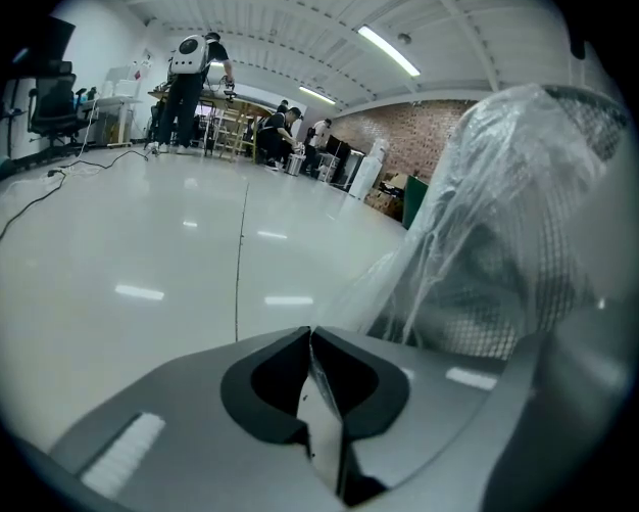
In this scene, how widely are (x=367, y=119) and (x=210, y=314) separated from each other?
4.93 m

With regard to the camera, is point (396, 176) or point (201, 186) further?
point (396, 176)

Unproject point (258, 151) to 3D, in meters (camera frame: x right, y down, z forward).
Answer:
(-1.018, -1.785, 2.215)

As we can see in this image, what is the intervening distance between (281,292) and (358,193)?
120.87 inches

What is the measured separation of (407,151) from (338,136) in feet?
9.78

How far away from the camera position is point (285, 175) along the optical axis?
196.3 centimetres

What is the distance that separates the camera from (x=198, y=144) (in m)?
2.92

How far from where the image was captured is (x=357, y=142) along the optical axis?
3.50 metres

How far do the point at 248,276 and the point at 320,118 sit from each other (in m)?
6.72

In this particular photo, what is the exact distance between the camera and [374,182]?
2.88m

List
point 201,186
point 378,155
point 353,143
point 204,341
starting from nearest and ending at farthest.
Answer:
point 204,341 < point 201,186 < point 378,155 < point 353,143

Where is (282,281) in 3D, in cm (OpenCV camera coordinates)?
(-6.1, 4.2, 24.8)

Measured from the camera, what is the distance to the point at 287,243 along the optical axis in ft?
1.18

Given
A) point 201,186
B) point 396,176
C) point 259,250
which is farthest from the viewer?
point 396,176

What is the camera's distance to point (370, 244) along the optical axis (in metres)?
0.60

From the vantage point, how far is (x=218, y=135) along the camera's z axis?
3387mm

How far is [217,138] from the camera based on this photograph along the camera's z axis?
3.44 m

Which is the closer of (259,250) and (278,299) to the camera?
(278,299)

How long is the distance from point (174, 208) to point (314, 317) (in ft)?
1.41

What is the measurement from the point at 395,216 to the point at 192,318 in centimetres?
273.6

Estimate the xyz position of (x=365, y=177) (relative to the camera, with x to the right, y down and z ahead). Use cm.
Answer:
(90.1, -150.5, 271.6)

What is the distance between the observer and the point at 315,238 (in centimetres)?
44.8

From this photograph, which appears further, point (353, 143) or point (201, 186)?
point (353, 143)
